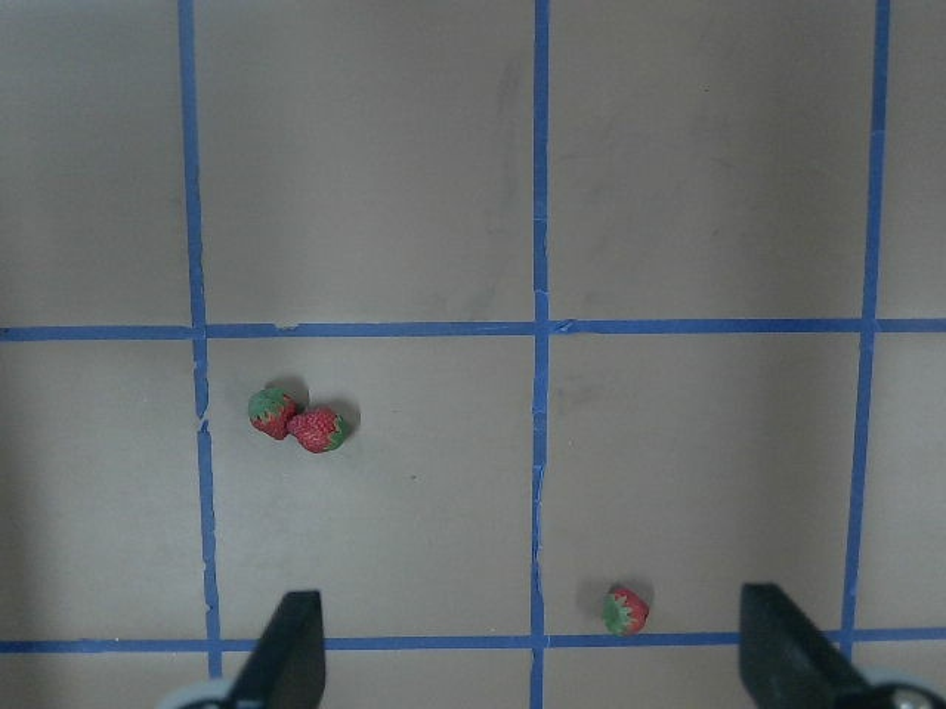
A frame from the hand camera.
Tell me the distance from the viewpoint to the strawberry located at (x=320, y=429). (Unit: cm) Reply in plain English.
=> The z-distance from the camera to the strawberry located at (x=320, y=429) is 46.6 centimeters.
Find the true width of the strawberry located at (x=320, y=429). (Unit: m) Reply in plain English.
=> The strawberry located at (x=320, y=429) measures 0.032 meters across.
